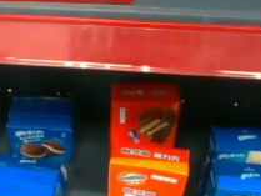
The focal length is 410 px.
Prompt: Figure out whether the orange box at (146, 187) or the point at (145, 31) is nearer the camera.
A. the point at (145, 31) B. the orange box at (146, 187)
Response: A

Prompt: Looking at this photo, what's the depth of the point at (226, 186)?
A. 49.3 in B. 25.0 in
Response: B

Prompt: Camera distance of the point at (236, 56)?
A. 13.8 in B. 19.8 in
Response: A

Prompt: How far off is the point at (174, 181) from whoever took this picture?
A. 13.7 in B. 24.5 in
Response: B

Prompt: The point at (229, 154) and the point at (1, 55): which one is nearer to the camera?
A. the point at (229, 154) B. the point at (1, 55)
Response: B

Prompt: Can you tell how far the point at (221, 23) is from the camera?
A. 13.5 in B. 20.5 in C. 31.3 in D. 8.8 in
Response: A

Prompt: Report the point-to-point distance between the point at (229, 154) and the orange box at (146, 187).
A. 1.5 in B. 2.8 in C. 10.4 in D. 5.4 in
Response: D

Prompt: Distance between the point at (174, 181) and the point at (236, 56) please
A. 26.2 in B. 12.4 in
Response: B

